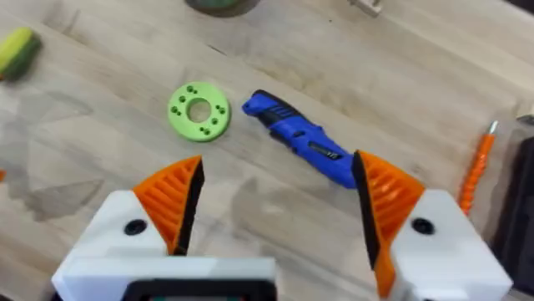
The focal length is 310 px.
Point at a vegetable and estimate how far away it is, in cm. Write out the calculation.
Position in the image: (17, 50)
Edges: (21, 27), (21, 77)
Size in pixels = 77 - 27 = 50 px
Physical size ≈ 7.1 cm
Depth = focal length × physical size / size in pixels = 310 × 7.1 / 50 = 44.0 cm
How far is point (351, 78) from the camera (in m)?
0.49
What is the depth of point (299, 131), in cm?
42.8
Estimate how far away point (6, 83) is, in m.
0.45
